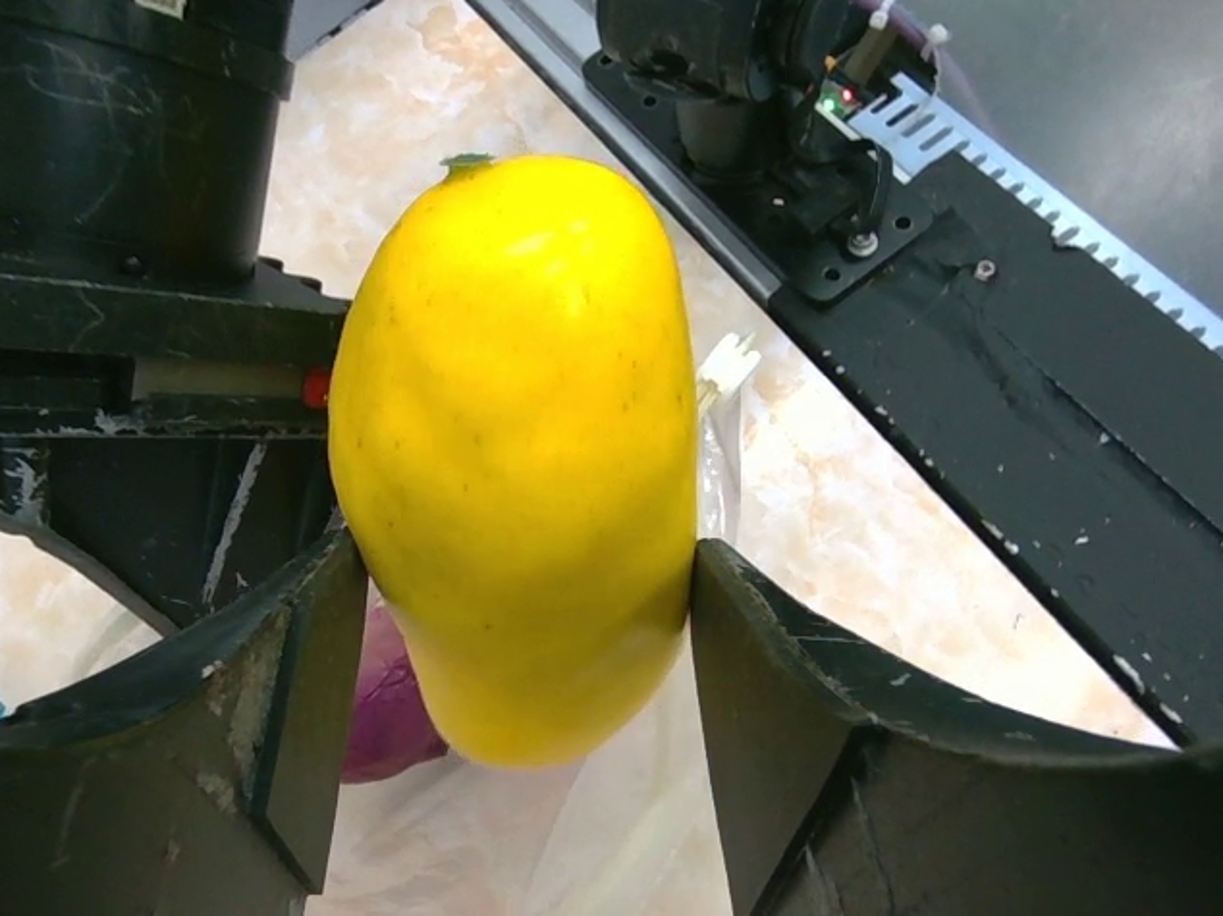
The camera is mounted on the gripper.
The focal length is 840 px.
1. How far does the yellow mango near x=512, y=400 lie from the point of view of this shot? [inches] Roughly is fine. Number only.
4
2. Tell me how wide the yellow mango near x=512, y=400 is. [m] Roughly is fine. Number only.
0.06
